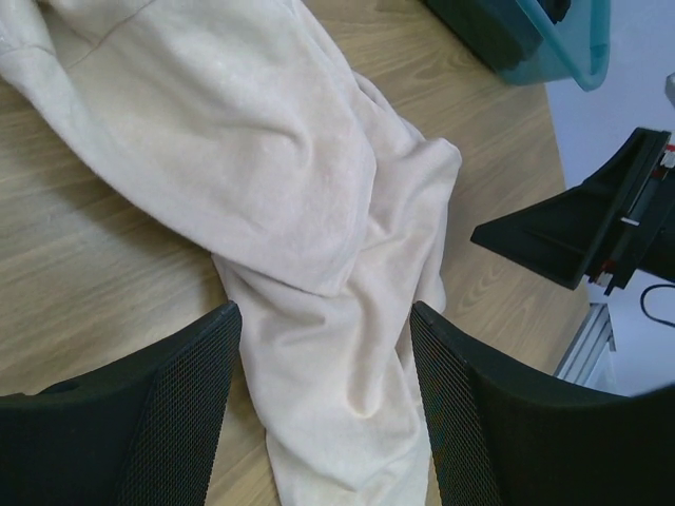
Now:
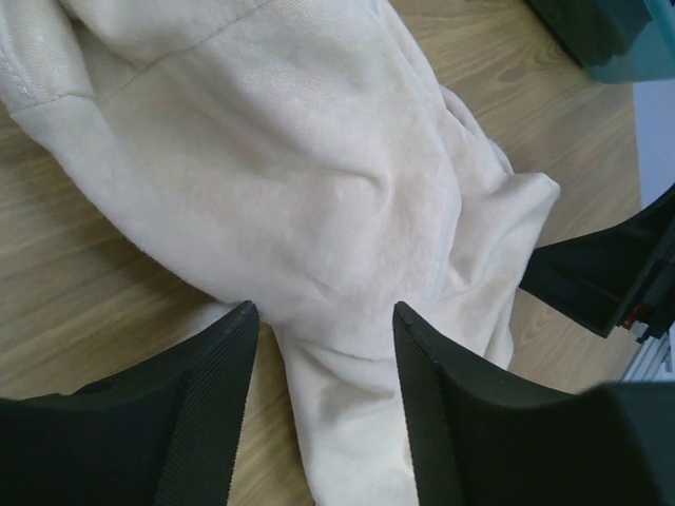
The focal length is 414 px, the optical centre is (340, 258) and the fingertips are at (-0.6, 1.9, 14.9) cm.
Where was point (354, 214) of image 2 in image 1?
[280, 166]
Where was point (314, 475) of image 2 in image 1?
[259, 396]
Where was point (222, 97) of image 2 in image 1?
[158, 59]
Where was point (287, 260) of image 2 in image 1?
[223, 201]
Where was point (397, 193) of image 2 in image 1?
[316, 152]
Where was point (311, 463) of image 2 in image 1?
[255, 383]
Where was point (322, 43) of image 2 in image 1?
[234, 17]
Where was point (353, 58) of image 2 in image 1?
[263, 33]
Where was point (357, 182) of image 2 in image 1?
[279, 140]
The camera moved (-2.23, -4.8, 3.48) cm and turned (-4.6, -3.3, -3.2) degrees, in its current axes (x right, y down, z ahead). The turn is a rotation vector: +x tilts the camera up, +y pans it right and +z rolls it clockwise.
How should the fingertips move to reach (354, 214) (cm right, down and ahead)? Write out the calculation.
In image 1: (280, 166)
Lens distortion: small
Corrected for the turn = (280, 166) rotated by (4.6, 3.3, 3.2) degrees = (309, 129)
Shift in y = 129 - 214 = -85 px
Pixels from centre = 129 - 258 = -129 px
Depth = (focal length * move down - pixels from centre * move ahead) / shift = (414 * (-4.8) - (-129) * 3.48) / (-85) = (-1987.2 - (-448.92)) / (-85) = -1538.28 / (-85) = 18.1 cm
Right of the camera = (x - centre x) * depth / focal length = (354 - 340) * 18.1 / 414 = 0.6 cm
Down from the camera = (y - centre y) * depth / focal length = (214 - 258) * 18.1 / 414 = -1.9 cm
From the fingertips = (right, down, depth) - fingertips = (0.6, -1.9, 18.1) - (-0.6, 1.9, 14.9) = (1.2, -3.8, 3.2) cm
Between the fingers? no
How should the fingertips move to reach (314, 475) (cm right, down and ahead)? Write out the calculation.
In image 1: (259, 396)
Lens distortion: small
Corrected for the turn = (259, 396) rotated by (4.6, 3.3, 3.2) degrees = (279, 355)
Shift in y = 355 - 475 = -120 px
Pixels from centre = 355 - 258 = 97 px
Depth = (focal length * move down - pixels from centre * move ahead) / shift = (414 * (-4.8) - 97 * 3.48) / (-120) = (-1987.2 - 337.56) / (-120) = -2324.76 / (-120) = 19.4 cm
Right of the camera = (x - centre x) * depth / focal length = (314 - 340) * 19.4 / 414 = -1.2 cm
Down from the camera = (y - centre y) * depth / focal length = (475 - 258) * 19.4 / 414 = 10.2 cm
From the fingertips = (right, down, depth) - fingertips = (-1.2, 10.2, 19.4) - (-0.6, 1.9, 14.9) = (-0.6, 8.3, 4.5) cm
Between the fingers? no
